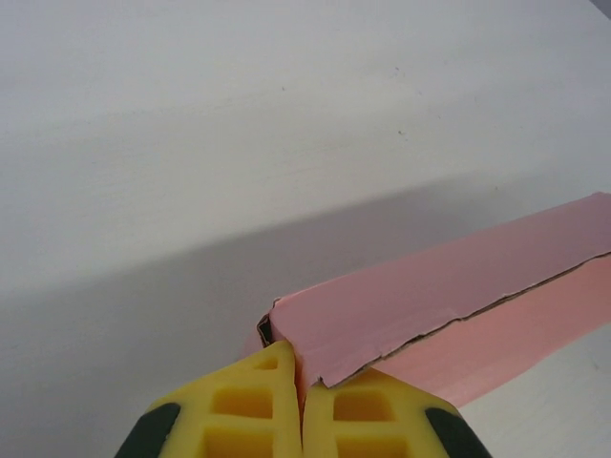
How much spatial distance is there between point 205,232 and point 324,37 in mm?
207

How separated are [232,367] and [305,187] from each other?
0.175 m

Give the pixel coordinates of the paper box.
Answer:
(430, 287)

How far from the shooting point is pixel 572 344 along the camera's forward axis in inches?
9.07

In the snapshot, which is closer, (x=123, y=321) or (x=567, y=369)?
(x=123, y=321)

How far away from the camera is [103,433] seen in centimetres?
16.2

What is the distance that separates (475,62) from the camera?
34.7cm

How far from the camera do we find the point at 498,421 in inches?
7.83

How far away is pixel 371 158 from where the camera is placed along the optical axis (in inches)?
10.47

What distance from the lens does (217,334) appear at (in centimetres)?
19.0

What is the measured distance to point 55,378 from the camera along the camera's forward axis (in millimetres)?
167

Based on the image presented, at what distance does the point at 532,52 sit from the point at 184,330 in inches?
16.36

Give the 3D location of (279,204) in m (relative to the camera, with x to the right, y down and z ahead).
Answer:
(-0.014, -0.015, 0.233)

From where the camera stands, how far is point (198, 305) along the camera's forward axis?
0.195 m

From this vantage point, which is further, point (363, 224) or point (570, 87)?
point (570, 87)

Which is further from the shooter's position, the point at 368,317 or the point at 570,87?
the point at 570,87

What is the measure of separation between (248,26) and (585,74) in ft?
1.115

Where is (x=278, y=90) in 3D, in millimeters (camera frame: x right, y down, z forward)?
(-18, -103, 278)
